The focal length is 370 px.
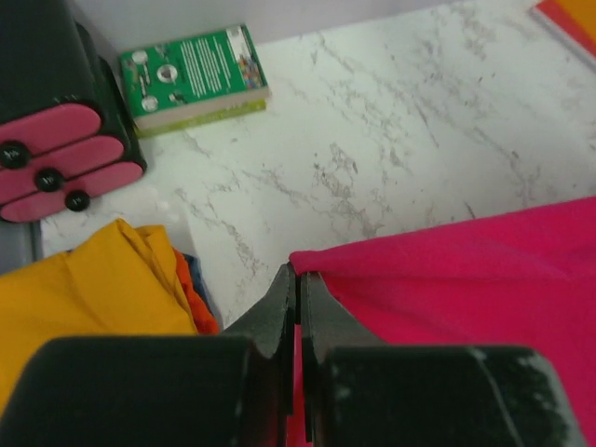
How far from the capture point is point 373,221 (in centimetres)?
51.6

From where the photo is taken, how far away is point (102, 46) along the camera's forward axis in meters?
0.530

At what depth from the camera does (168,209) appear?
20.24 inches

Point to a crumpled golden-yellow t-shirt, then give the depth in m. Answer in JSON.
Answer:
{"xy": [93, 289], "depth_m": 0.395}

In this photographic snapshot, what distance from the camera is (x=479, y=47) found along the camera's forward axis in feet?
2.051

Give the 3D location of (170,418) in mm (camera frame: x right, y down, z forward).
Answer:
(-11, 16, 30)

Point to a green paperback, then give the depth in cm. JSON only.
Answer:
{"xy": [191, 74], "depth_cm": 53.1}

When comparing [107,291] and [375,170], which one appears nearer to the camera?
[107,291]

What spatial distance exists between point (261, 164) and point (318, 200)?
0.332ft

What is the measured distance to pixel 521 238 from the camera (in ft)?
0.628

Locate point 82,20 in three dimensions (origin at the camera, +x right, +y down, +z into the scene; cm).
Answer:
(-29.9, -27.6, 48.8)

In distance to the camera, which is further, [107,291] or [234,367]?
[107,291]

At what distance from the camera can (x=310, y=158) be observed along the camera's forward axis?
0.546 metres

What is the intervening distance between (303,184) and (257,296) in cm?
17.2

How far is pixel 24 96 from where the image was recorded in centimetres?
35.8

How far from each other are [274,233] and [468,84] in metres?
0.409

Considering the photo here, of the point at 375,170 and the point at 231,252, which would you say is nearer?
the point at 231,252

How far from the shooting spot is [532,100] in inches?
23.30

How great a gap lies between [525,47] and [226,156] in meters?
0.549
